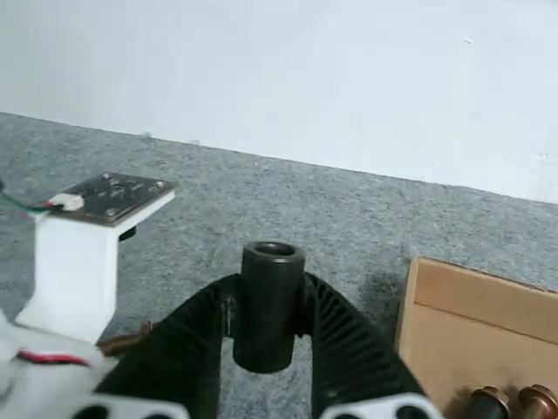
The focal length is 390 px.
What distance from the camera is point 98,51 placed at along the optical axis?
0.46m

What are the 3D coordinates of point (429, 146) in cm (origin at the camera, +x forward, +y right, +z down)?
(46.0, 16.2, -7.5)

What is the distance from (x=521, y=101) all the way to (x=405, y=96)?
0.12m

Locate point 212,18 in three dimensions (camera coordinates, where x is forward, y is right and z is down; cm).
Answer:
(41.8, -8.2, -20.2)

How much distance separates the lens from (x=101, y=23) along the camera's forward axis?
0.44 m

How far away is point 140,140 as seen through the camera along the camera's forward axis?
49.2 cm

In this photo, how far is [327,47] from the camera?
41.7 cm

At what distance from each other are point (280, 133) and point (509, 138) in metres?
0.26

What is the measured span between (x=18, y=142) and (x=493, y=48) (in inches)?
20.77

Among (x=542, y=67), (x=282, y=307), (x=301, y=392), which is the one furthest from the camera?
(x=542, y=67)

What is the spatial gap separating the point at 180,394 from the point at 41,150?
1.509ft

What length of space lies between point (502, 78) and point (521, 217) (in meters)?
0.15

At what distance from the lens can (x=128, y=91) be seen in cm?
47.7

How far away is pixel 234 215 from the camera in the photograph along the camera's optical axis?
14.90 inches

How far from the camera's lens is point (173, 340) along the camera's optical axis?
93 mm

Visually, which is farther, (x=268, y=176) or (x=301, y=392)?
(x=268, y=176)

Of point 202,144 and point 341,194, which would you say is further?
point 202,144

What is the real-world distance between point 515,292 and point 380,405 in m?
0.24

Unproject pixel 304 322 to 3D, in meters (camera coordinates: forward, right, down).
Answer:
(0.120, 0.004, 0.034)

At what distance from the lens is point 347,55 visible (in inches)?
16.47

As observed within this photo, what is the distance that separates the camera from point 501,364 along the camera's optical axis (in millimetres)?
262

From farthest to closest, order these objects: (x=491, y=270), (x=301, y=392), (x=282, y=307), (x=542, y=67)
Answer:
(x=542, y=67) > (x=491, y=270) > (x=301, y=392) > (x=282, y=307)

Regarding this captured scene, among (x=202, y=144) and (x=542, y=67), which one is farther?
(x=202, y=144)
